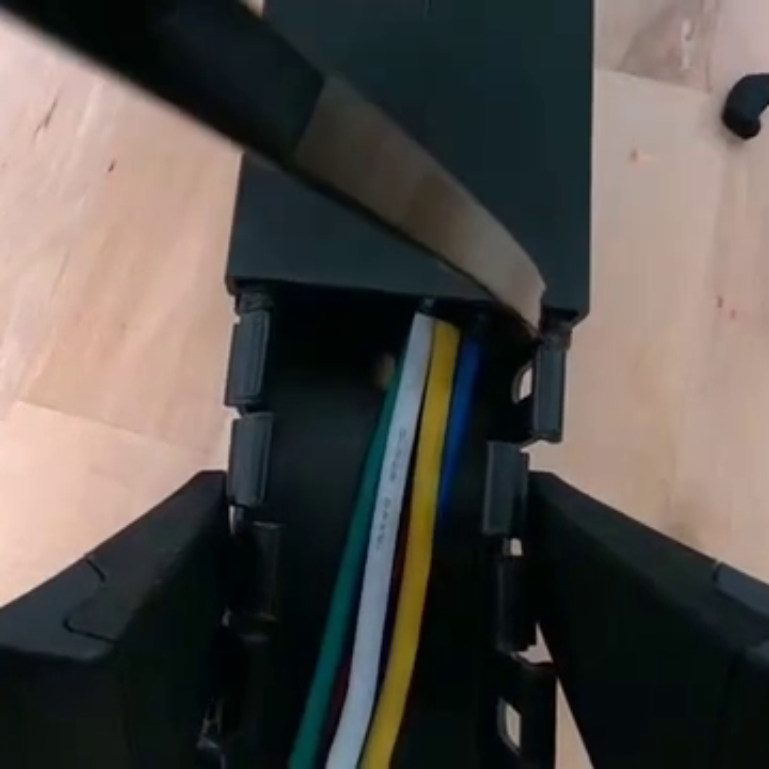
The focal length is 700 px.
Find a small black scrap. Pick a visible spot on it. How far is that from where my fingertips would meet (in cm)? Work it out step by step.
Where the fingertips would meet: at (386, 513), depth ~ 11.0 cm
Small black scrap: at (755, 92), depth ~ 15.0 cm
Forward = object depth - fingertip depth = 15.0 - 11.0 = 4.0 cm
Right of the fingertips ~ 8.5 cm
Down from the fingertips ~ -8.5 cm
Distance = sqrt(forward**2 + right**2 + down**2) = sqrt(4.0**2 + 8.5**2 + (-8.5)**2) = 12.7 cm
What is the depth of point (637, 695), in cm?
7.4
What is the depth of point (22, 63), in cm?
15.7
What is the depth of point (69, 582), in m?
0.069
